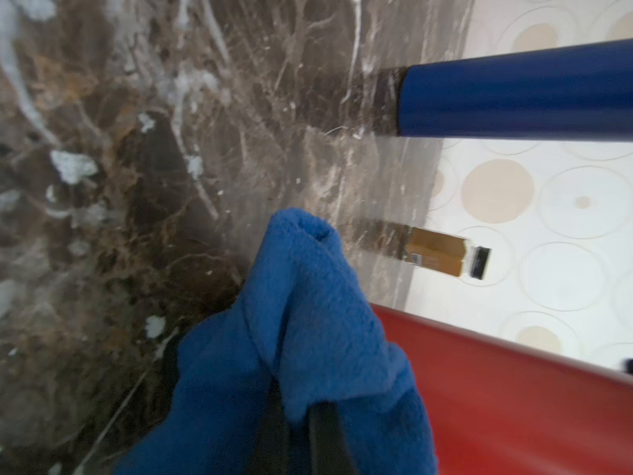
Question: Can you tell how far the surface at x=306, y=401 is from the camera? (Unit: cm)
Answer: 7.0 centimetres

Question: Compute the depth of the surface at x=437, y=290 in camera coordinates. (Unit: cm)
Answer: 55.1 centimetres

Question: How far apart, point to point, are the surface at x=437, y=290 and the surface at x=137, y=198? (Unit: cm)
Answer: 56.3 centimetres

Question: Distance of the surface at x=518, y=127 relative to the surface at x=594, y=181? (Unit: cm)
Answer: 32.1 centimetres

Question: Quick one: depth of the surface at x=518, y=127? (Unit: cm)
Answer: 23.1 centimetres

